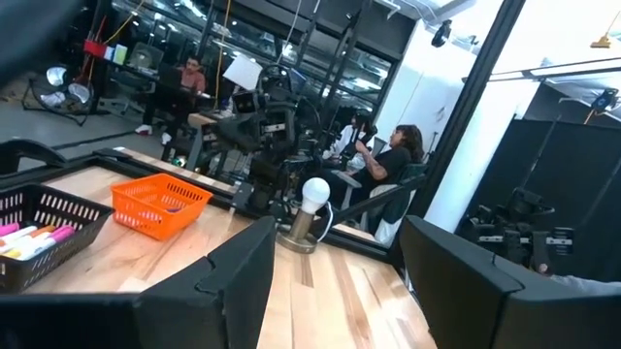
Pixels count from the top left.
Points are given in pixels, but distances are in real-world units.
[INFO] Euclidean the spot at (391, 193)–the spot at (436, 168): 11.9 cm
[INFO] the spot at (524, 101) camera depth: 355.2 cm
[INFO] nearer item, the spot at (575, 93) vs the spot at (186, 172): The spot at (186, 172)
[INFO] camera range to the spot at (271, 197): 72.2 cm
